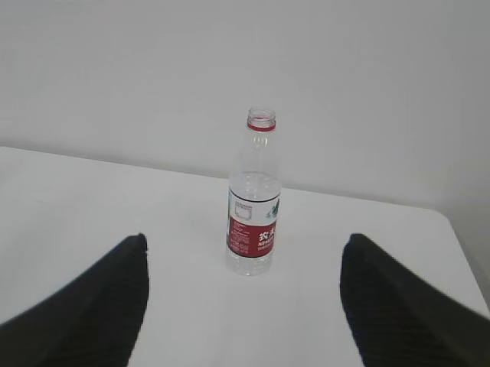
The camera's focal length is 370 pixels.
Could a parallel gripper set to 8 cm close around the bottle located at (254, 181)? yep
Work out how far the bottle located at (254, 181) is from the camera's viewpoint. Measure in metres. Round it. 0.42 m
